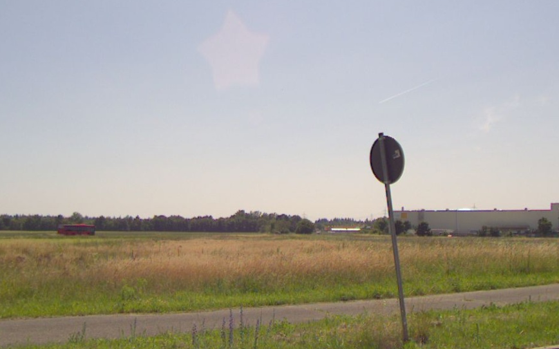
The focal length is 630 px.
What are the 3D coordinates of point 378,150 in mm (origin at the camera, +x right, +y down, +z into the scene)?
(1245, -289, 8194)

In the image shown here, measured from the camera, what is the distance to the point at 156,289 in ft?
43.4

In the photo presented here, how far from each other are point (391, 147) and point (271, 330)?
2.77m

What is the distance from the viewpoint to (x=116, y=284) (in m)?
13.5

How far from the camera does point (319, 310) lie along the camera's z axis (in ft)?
37.2

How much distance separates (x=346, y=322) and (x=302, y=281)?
719 centimetres

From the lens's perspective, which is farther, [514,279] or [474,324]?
[514,279]

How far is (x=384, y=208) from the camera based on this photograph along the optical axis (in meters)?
8.20

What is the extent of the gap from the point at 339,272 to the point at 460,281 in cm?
330

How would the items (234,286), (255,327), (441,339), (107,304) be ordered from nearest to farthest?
(441,339) < (255,327) < (107,304) < (234,286)

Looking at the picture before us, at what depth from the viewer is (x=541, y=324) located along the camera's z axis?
360 inches

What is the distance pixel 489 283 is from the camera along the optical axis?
17.4 m

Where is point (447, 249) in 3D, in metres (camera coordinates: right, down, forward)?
(6.09, 2.64, 23.27)

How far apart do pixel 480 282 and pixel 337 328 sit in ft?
33.8

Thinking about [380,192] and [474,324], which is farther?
[474,324]

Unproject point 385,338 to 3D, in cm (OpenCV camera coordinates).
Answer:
(134, 201, 805)

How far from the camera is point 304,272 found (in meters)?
16.8

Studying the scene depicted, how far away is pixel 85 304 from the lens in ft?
37.0

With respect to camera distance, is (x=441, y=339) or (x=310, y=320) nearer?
(x=441, y=339)

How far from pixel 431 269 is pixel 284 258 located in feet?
16.6

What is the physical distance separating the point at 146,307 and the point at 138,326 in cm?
265

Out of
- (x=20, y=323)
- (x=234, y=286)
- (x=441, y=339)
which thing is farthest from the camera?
(x=234, y=286)

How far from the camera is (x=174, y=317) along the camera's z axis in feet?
33.2
